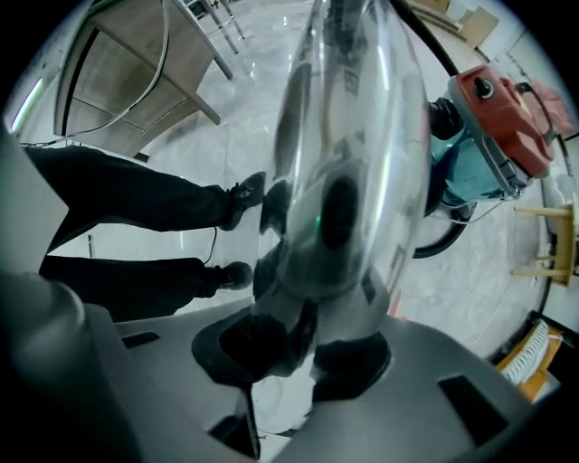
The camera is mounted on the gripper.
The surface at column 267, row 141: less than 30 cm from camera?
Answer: nope
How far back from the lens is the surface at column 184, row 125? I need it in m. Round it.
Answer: The surface at column 184, row 125 sits about 0.62 m away.
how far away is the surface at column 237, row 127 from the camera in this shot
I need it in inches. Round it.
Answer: Somewhere near 21 in.
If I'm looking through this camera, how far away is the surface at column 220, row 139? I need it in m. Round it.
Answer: I'd say 0.56 m.
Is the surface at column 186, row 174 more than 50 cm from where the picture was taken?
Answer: yep
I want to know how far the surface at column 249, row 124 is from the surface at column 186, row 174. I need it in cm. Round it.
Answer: Estimated: 42 cm.
